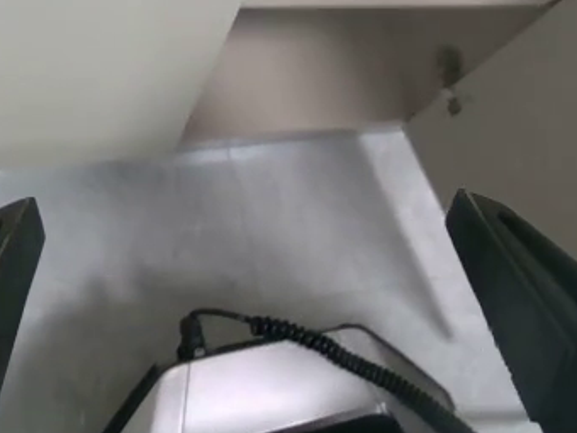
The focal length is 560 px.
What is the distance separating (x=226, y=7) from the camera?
44.8cm

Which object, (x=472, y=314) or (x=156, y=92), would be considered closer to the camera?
(x=156, y=92)

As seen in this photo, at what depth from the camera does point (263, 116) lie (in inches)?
30.06

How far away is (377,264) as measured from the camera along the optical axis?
0.950 meters

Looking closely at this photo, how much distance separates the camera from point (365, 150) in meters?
1.010

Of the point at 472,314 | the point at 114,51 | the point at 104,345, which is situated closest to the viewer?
the point at 114,51

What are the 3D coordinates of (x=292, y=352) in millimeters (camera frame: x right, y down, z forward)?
(2, 144, 589)

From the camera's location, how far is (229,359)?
56.4 centimetres

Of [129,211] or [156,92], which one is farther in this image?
[129,211]

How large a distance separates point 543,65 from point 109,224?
597 mm

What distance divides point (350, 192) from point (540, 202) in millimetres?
315

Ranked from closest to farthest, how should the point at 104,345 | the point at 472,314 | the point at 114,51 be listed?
the point at 114,51
the point at 104,345
the point at 472,314

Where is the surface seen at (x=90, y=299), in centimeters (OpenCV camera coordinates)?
(-28.5, 11.9, 75.8)

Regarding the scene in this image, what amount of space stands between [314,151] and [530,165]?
13.83 inches

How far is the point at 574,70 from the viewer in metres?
0.657

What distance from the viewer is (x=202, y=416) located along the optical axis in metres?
0.542

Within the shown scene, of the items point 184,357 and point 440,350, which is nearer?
point 184,357

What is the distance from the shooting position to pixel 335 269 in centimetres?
91.9

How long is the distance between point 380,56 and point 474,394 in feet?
1.840

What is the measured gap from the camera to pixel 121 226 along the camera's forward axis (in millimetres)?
806

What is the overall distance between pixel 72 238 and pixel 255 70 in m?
0.355

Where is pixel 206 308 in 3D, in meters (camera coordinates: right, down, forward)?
(-0.126, 0.138, 0.820)

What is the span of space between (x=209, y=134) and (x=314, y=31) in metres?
0.233
